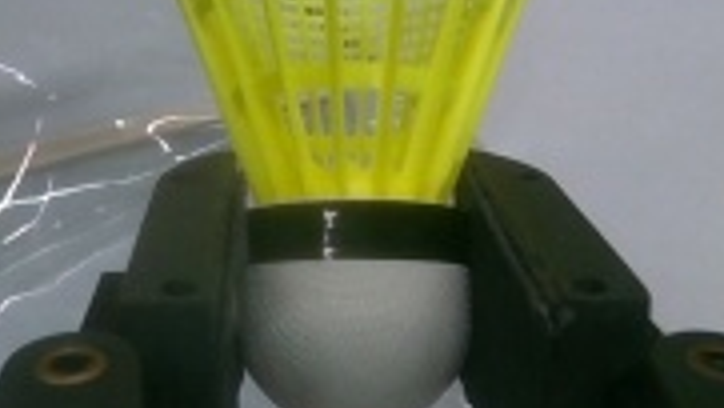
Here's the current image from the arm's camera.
From this vantage point, how far off is the surface at [178, 38]? No need to be exact.
37 centimetres
I'm trying to figure out if the surface at [158, 38] or the surface at [290, 378] is closer to the camera. Which?
The surface at [290, 378]
Can you tell how far the surface at [690, 62] is from the camera? No need to be exact.
43 centimetres
